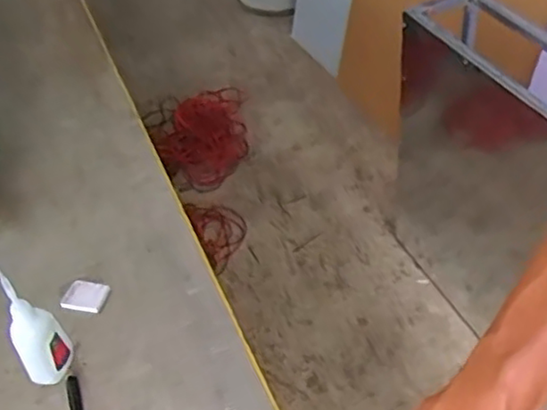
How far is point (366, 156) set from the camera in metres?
1.883

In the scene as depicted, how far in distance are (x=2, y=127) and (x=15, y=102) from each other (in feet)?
0.223

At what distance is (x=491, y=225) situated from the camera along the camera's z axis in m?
1.768

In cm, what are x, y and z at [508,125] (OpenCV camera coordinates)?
(59.4, -20.2, 167.1)

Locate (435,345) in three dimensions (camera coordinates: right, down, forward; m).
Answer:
(0.345, 0.299, 1.408)

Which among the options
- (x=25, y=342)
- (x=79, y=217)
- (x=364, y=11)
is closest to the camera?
(x=25, y=342)

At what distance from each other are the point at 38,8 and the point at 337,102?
1.226 meters

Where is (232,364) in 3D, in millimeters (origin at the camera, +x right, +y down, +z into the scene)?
(-33, 128, 537)

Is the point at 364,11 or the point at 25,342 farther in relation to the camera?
the point at 364,11

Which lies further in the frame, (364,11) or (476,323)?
(364,11)

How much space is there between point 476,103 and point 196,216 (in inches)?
30.08

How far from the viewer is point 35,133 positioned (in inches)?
31.13

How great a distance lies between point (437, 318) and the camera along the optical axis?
146.7 centimetres

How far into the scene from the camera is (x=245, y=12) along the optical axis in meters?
2.628

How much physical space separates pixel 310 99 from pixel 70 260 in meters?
1.576

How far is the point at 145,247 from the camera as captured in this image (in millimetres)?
651

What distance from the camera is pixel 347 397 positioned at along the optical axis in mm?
1328

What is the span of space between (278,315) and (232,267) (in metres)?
0.194

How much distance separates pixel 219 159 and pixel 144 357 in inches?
53.17

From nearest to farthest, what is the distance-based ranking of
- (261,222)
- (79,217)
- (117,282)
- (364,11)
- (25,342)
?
(25,342) < (117,282) < (79,217) < (261,222) < (364,11)

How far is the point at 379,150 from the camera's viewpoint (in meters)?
1.888

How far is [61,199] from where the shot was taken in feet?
2.344

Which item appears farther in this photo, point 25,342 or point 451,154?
point 451,154
